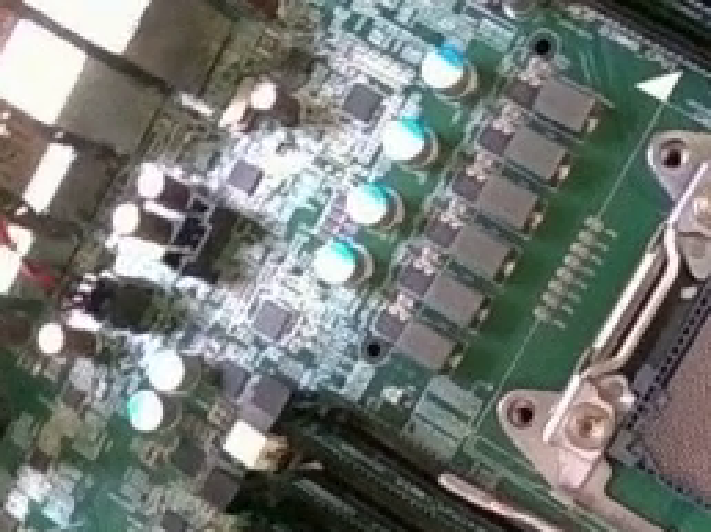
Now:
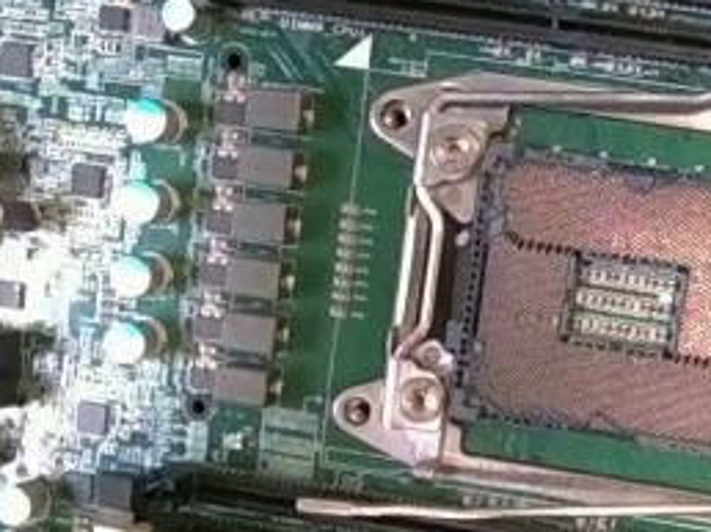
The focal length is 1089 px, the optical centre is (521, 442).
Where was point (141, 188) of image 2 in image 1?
[409, 129]
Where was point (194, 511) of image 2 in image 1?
[327, 444]
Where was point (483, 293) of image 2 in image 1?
[689, 350]
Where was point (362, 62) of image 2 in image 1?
[661, 93]
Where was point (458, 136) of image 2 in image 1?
out of view
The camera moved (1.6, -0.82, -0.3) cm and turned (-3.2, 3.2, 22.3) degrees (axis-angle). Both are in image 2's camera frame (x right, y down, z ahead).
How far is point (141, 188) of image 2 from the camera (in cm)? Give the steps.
Same point in image 1: (409, 129)
Lens distortion: small
Corrected for the turn = (409, 129) rotated by (3.2, -3.2, -22.3) degrees = (221, 140)
Shift in x = 221 − 141 = 80 px
Pixels from centre = 221 − 521 = -300 px
Depth = (focal length × move right − pixels from centre × move ahead) ÷ shift = (1089 × 1.6 − (-300) × (-0.3)) ÷ 80 = (1742.4 − 90) ÷ 80 = 1652.4 ÷ 80 = 20.7 cm
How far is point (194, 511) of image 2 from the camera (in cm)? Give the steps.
Same point in image 1: (327, 444)
Lens distortion: small
Corrected for the turn = (327, 444) rotated by (3.2, -3.2, -22.3) degrees = (269, 470)
Shift in x = 269 − 194 = 75 px
Pixels from centre = 269 − 521 = -252 px
Depth = (focal length × move right − pixels from centre × move ahead) ÷ shift = (1089 × 1.6 − (-252) × (-0.3)) ÷ 75 = (1742.4 − 75.6) ÷ 75 = 1666.8 ÷ 75 = 22.2 cm
